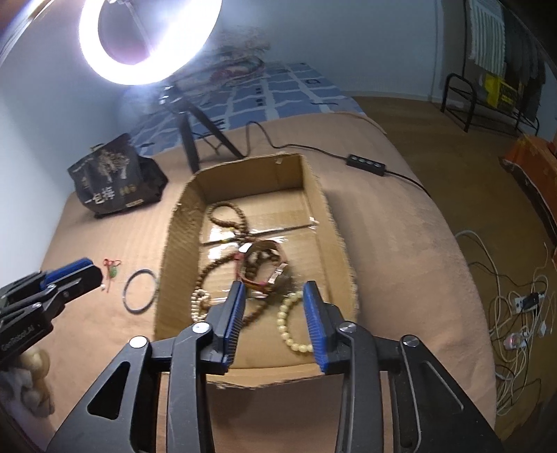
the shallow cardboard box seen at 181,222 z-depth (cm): 26
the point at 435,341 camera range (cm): 16
